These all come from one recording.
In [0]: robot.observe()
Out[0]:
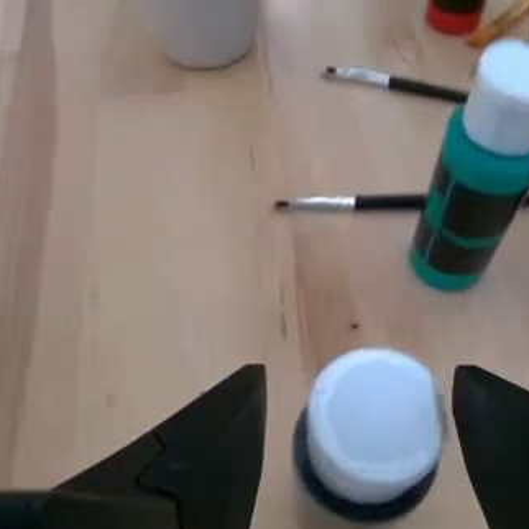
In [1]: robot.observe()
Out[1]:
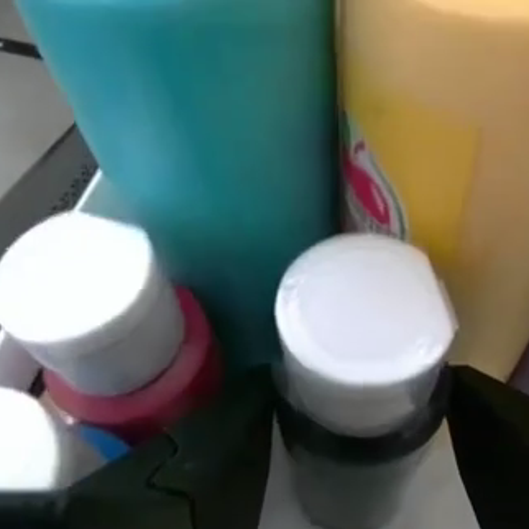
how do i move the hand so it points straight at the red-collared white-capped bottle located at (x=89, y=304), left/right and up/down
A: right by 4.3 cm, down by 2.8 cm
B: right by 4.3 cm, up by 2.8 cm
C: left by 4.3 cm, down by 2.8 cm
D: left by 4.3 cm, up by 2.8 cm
D
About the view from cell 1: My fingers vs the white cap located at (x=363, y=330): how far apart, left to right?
left by 0.3 cm
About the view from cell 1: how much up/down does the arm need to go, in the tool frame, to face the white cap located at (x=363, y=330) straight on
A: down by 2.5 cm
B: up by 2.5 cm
B
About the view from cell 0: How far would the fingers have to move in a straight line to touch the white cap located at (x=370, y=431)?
0.8 cm
